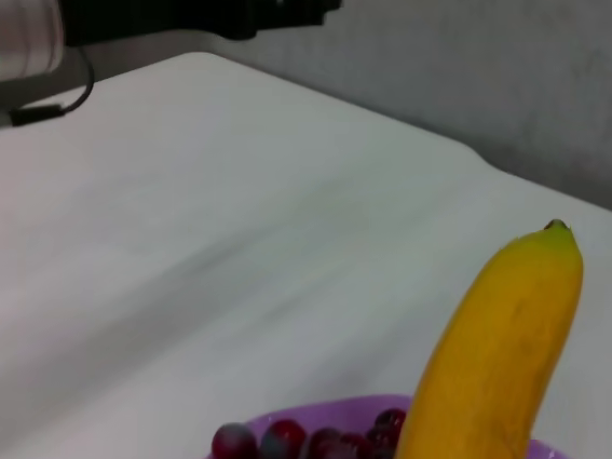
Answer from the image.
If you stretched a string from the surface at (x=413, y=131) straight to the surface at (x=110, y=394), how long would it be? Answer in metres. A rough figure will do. Roughly 0.42 metres.
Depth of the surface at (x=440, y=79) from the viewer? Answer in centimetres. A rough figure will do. Somewhere near 65 centimetres.
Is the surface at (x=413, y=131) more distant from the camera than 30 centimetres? Yes
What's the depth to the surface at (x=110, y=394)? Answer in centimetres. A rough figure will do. 39 centimetres or so.
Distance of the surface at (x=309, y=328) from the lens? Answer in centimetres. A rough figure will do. I'd say 43 centimetres.
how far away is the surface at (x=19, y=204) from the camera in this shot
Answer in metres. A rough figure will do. Somewhere near 0.55 metres.
